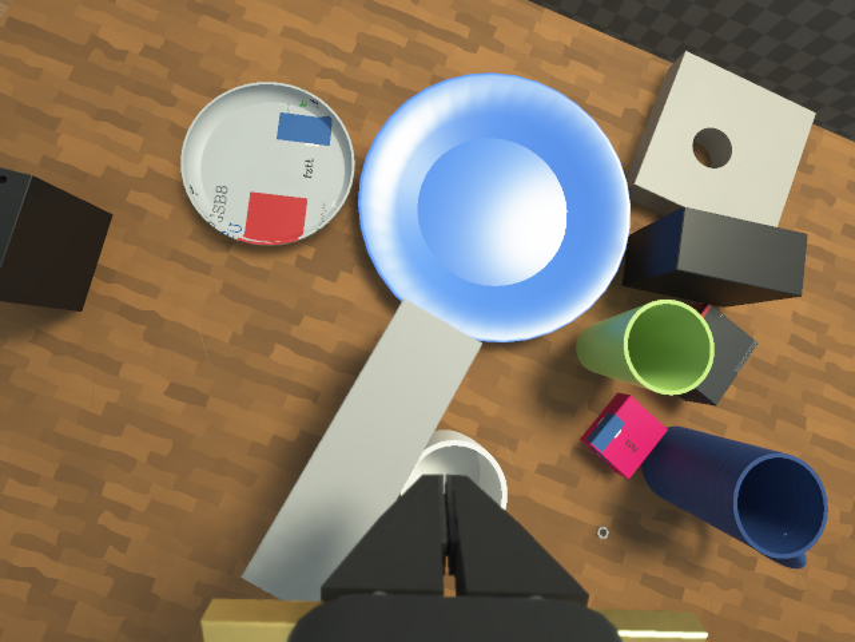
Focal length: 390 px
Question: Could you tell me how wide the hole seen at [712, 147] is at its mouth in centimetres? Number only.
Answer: 4

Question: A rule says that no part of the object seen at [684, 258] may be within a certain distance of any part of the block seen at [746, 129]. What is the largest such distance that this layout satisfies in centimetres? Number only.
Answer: 1

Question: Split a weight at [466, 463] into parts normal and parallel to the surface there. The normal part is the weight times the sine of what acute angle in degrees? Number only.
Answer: 90

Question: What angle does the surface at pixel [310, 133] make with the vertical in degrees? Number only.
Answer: 90

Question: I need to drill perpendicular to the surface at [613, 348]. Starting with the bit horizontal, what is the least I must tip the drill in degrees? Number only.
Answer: 6

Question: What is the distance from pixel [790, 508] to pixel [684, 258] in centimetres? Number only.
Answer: 20

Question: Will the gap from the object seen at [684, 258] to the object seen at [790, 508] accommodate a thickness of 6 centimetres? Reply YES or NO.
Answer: YES

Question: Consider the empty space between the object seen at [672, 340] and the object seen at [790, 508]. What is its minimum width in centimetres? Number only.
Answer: 6

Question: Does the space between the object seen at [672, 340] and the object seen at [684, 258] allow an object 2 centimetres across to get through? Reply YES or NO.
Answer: YES

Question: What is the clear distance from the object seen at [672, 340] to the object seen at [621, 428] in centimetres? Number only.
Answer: 2

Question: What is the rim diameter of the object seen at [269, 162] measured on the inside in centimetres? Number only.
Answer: 15

